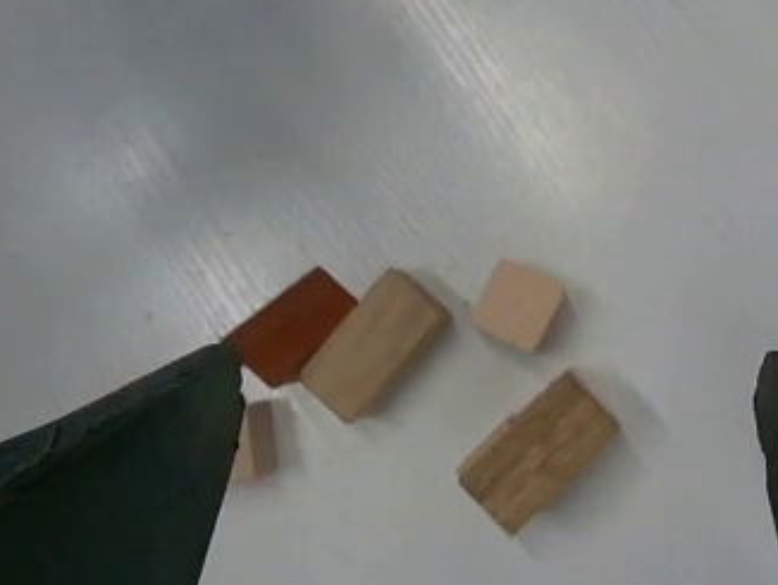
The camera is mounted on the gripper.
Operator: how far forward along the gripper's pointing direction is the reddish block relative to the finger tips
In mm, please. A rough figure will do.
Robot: 142 millimetres
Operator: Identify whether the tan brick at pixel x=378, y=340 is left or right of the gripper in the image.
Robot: left
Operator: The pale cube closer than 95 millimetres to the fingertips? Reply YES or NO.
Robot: NO
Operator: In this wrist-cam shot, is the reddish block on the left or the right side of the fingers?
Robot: left
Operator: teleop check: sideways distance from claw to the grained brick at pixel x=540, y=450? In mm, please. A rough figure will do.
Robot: 9 millimetres right
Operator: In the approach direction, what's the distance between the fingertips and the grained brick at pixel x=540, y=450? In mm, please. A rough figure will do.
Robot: 90 millimetres
